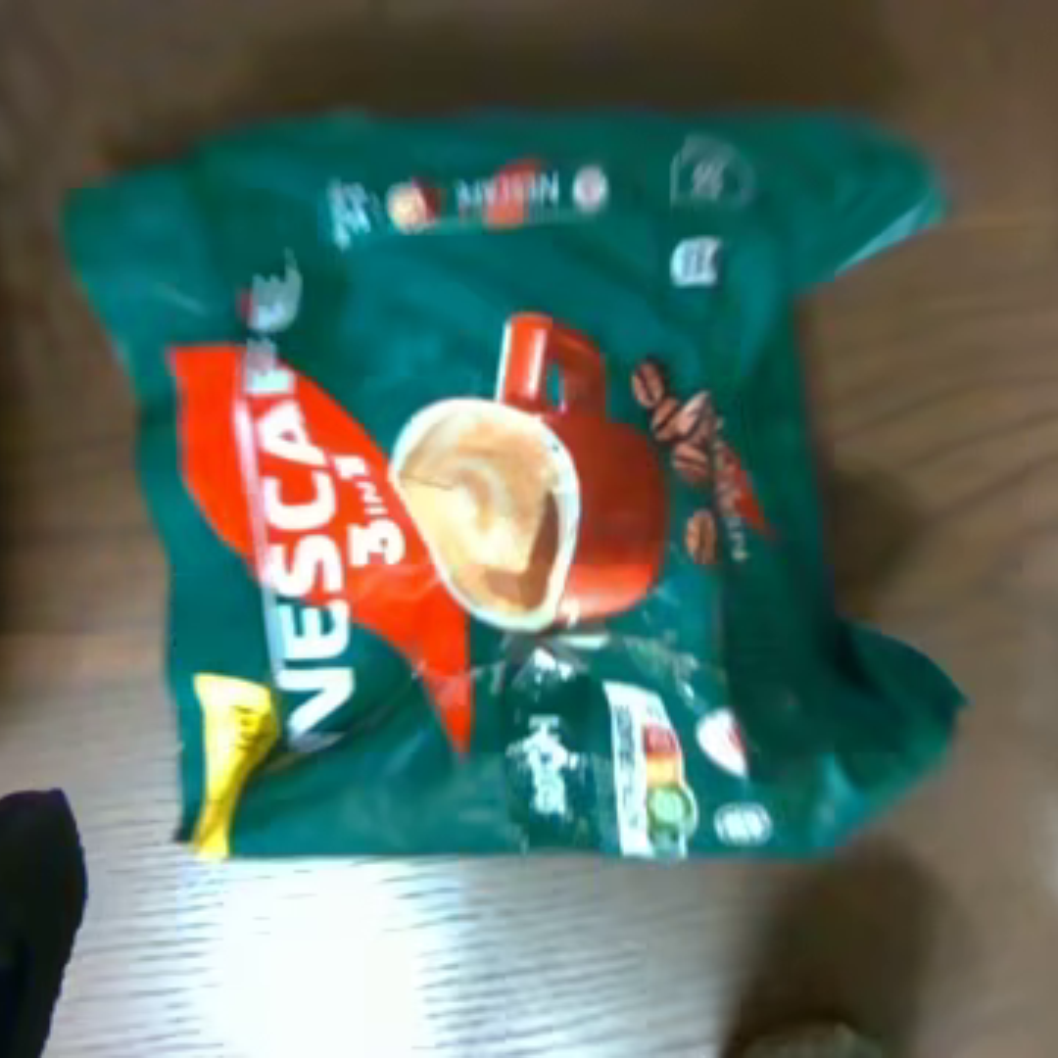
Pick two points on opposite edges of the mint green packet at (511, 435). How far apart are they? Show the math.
Real size ≈ 17.7 cm
Opposite edges: (504, 114), (522, 852)
Size in the image = √((522 − 504)² + (852 − 114)²) = 738 px
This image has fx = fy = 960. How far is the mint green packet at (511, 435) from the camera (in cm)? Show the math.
Distance = focal length × real size ÷ size in the image = 960 × 17.7 ÷ 738 = 23.0 cm
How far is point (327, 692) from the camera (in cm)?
25.1
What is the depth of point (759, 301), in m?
0.219
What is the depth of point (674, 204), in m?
0.214
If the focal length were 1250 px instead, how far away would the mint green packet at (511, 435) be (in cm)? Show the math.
Distance = focal length × real size ÷ size in the image = 1250 × 17.7 ÷ 738 = 30.0 cm
